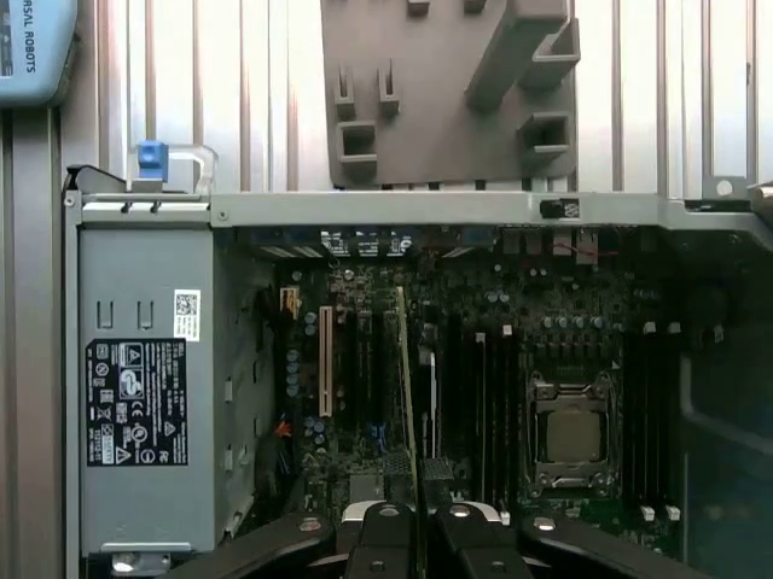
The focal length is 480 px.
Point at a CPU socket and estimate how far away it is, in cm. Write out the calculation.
Pixel: (570, 422)
Edges: (570, 384), (570, 487)
Span in pixels = 487 - 384 = 103 px
Actual span: about 8.4 cm
Distance = focal length * actual span / span in pixels = 480 * 8.4 / 103 = 39.1 cm
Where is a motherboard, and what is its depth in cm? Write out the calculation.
Pixel: (538, 404)
Edges: (277, 391), (672, 391)
Span in pixels = 672 - 277 = 395 px
Actual span: about 32.2 cm
Distance = focal length * actual span / span in pixels = 480 * 32.2 / 395 = 39.1 cm
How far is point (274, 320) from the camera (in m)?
0.329
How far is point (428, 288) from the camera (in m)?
0.387
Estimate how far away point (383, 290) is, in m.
0.386
